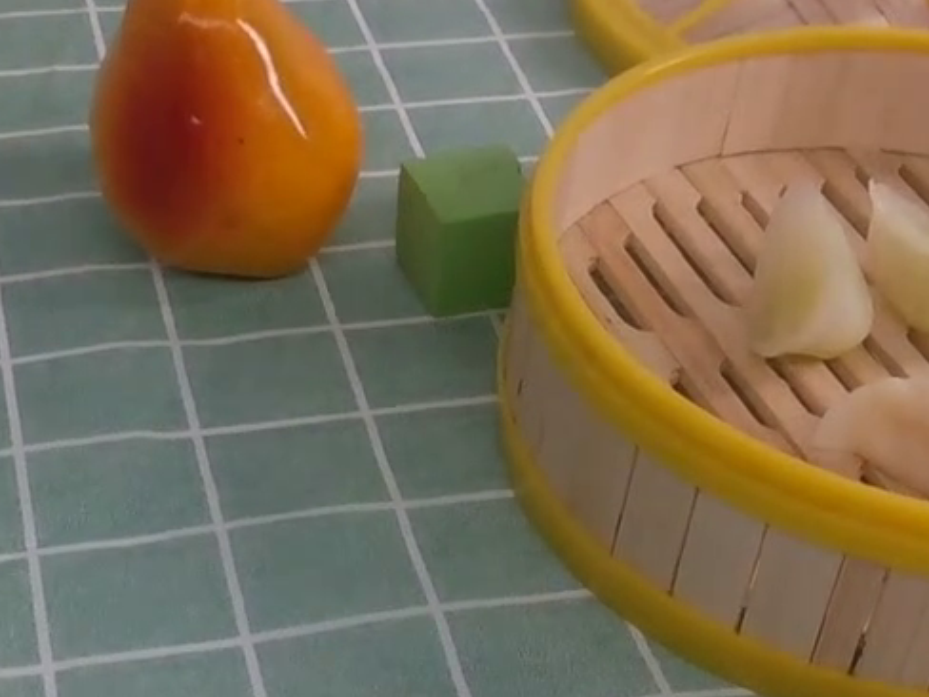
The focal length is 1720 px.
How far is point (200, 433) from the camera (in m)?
0.48
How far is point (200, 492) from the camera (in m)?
0.46
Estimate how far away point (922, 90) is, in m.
0.52
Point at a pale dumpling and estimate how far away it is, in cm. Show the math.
Pixel: (810, 301)
Edges: (751, 291), (856, 256)
Size in pixels = √((856 − 751)² + (291 − 256)²) = 111 px
Actual size ≈ 2.9 cm
Depth = focal length × actual size / size in pixels = 1720 × 2.9 / 111 = 44.9 cm
